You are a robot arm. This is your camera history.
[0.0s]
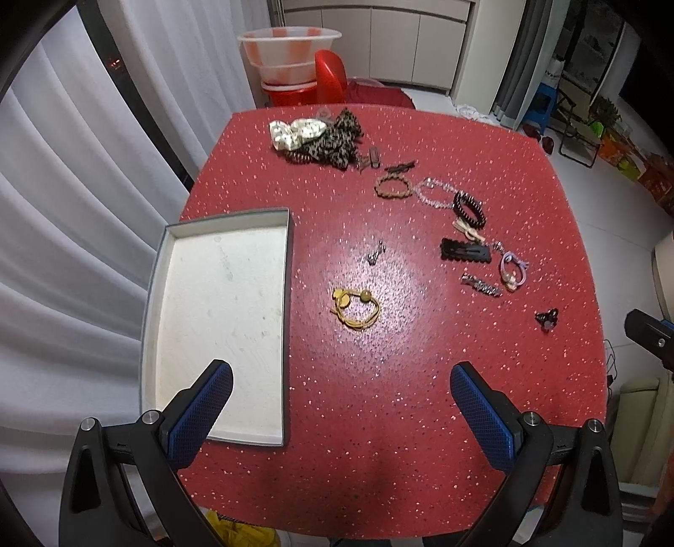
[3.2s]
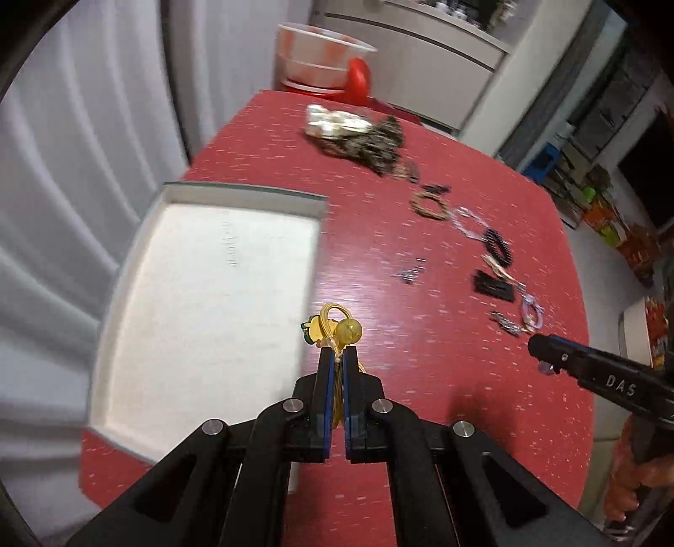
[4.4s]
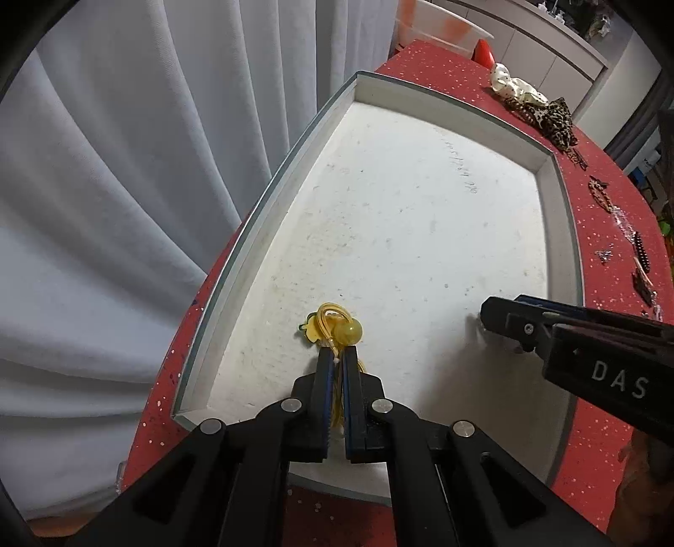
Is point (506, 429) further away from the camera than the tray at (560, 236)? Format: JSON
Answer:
{"value": false}
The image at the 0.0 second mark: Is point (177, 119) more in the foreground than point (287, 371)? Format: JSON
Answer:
{"value": false}
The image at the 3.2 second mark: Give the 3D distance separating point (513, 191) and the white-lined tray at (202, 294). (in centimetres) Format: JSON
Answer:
{"value_cm": 59.0}
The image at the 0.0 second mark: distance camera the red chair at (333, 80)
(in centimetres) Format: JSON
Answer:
{"value_cm": 63.8}
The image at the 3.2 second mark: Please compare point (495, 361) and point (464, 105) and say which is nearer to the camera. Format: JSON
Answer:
{"value": "point (495, 361)"}
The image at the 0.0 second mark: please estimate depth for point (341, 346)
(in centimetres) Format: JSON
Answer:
{"value_cm": 29.9}
